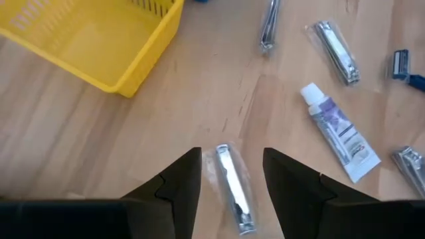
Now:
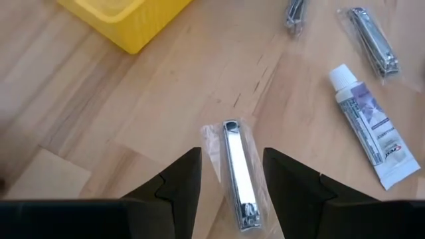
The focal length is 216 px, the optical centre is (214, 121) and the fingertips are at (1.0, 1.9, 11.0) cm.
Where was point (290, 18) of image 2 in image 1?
[263, 43]
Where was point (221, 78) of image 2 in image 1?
[208, 107]
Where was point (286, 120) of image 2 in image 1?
[268, 137]
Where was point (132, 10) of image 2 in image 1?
[127, 76]
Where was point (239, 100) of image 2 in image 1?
[226, 125]
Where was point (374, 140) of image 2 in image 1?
[341, 145]
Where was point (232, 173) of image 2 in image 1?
[228, 189]
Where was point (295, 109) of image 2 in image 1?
[274, 126]
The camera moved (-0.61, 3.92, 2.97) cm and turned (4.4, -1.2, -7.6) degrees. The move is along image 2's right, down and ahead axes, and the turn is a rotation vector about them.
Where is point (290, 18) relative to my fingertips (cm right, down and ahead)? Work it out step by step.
Same point in image 1: (263, 43)
Lens distortion: small
Without the rotation = (263, 43) rotated by (-4.4, 1.2, 7.6) degrees = (275, 68)
Disparity in y = 68 - 18 = 50 px
Pixels from centre = 68 - 121 = -53 px
Depth = (focal length * move down - pixels from centre * move ahead) / disparity = (216 * 3.92 - (-53) * 2.97) / 50 = (846.72 - (-157.41)) / 50 = 1004.13 / 50 = 20.1 cm
Right of the camera ~ 7.1 cm
Down from the camera ~ -9.7 cm
Offset = (right, down, depth) - fingertips = (7.1, -9.7, 20.1) - (1.0, 1.9, 11.0) = (6.1, -11.6, 9.1) cm
Between the fingers? no
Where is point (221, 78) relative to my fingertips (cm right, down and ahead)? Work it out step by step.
Same point in image 1: (208, 107)
Lens distortion: small
Without the rotation = (208, 107) rotated by (-4.4, 1.2, 7.6) degrees = (213, 123)
Disparity in y = 123 - 78 = 45 px
Pixels from centre = 123 - 121 = 2 px
Depth = (focal length * move down - pixels from centre * move ahead) / disparity = (216 * 3.92 - 2 * 2.97) / 45 = (846.72 - 5.94) / 45 = 840.78 / 45 = 18.7 cm
Right of the camera = (x - centre x) * depth / focal length = (221 - 214) * 18.7 / 216 = 0.6 cm
Down from the camera = (y - centre y) * depth / focal length = (78 - 121) * 18.7 / 216 = -3.7 cm
Offset = (right, down, depth) - fingertips = (0.6, -3.7, 18.7) - (1.0, 1.9, 11.0) = (-0.4, -5.6, 7.7) cm
Between the fingers? no
